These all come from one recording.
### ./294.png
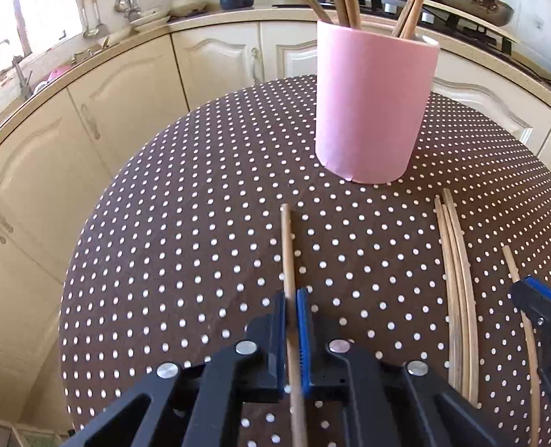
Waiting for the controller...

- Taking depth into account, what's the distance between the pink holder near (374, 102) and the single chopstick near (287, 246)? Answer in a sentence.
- Going straight from the pink holder near (374, 102) to the single chopstick near (287, 246) covers 3.9 inches.
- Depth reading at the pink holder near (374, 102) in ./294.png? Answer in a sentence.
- Relative to the camera, the pink holder near (374, 102) in ./294.png sits at a depth of 5.0 inches.
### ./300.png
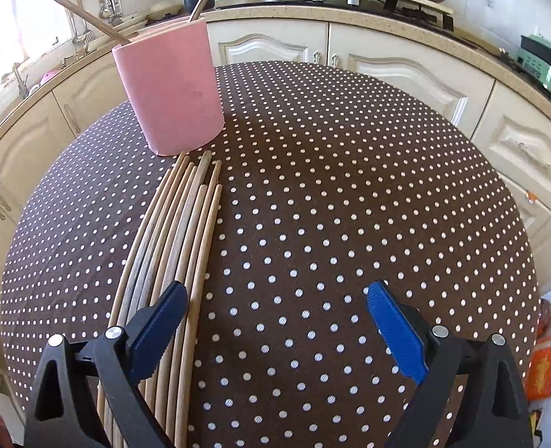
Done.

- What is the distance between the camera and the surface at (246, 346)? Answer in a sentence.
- The depth at the surface at (246, 346) is 4.2 inches.
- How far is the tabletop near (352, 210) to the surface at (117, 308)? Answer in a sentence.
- Measured point to point, the tabletop near (352, 210) and the surface at (117, 308) are 6.4 inches apart.
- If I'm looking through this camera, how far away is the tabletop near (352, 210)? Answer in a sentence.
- The tabletop near (352, 210) sits 5.9 inches from the camera.
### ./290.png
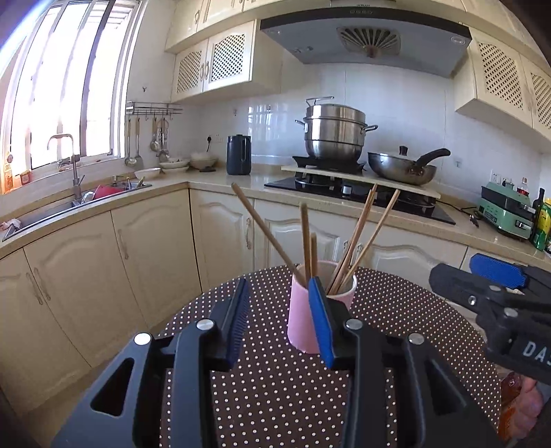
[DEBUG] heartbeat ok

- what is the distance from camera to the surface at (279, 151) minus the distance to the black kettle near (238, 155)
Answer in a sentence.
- Compared with the black kettle near (238, 155), the surface at (279, 151) is farther from the lens by 9.2 inches.
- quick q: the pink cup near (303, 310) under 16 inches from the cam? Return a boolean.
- true
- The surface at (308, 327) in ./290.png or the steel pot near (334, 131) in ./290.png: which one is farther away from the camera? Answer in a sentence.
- In terms of distance to the camera, between the surface at (308, 327) in ./290.png and the steel pot near (334, 131) in ./290.png the larger belongs to the steel pot near (334, 131) in ./290.png.
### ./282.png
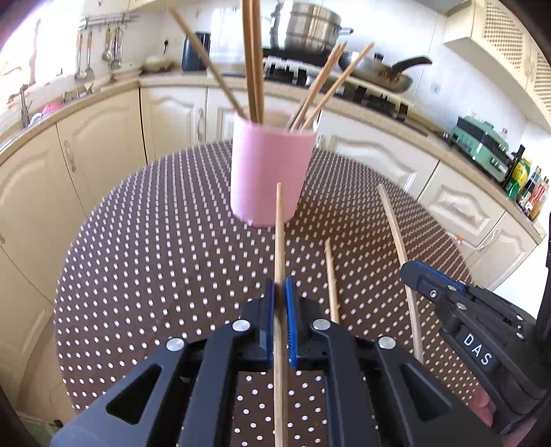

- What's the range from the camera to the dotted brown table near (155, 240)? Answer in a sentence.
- From where the picture was taken, the dotted brown table near (155, 240) is about 7.6 inches away.
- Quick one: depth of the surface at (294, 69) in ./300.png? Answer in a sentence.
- Seen from the camera, the surface at (294, 69) in ./300.png lies at a depth of 11.7 inches.
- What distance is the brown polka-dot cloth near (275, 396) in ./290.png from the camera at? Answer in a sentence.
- The depth of the brown polka-dot cloth near (275, 396) in ./290.png is 7.7 inches.
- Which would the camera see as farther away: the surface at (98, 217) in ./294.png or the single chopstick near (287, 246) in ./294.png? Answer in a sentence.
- Looking at the surface at (98, 217) in ./294.png and the single chopstick near (287, 246) in ./294.png, the one further back is the surface at (98, 217) in ./294.png.
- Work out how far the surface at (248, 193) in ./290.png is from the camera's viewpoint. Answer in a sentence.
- The range from the camera to the surface at (248, 193) in ./290.png is 32.5 inches.
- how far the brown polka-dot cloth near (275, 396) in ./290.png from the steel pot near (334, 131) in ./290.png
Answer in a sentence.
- Going straight from the brown polka-dot cloth near (275, 396) in ./290.png to the steel pot near (334, 131) in ./290.png covers 34.0 inches.
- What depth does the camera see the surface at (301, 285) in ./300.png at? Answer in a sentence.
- The surface at (301, 285) in ./300.png appears at a camera distance of 4.9 inches.
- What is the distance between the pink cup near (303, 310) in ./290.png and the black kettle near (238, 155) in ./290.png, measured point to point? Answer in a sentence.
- The real-world distance between the pink cup near (303, 310) in ./290.png and the black kettle near (238, 155) in ./290.png is approximately 40.8 inches.
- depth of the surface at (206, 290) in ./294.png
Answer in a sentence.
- In camera coordinates, the surface at (206, 290) in ./294.png has a depth of 5.5 inches.
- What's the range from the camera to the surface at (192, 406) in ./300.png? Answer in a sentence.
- The depth at the surface at (192, 406) in ./300.png is 3.5 inches.
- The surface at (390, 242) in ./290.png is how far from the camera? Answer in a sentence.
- The distance between the lens and the surface at (390, 242) in ./290.png is 24.5 inches.
